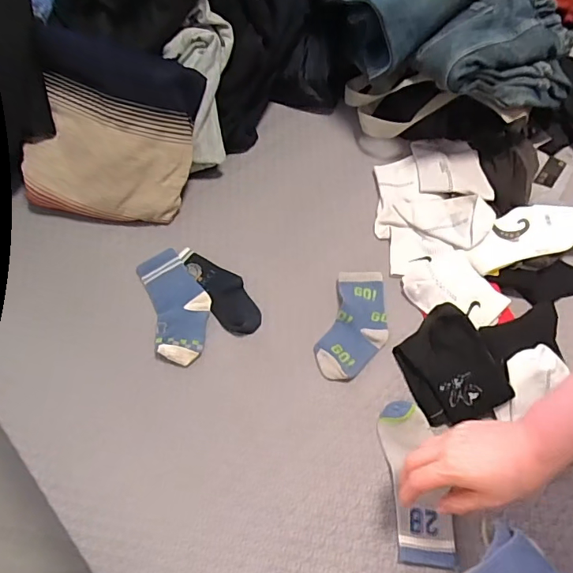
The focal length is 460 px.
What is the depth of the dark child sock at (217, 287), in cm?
66.0
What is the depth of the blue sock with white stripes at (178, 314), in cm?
64.2
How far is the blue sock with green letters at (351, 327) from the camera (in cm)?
63.3
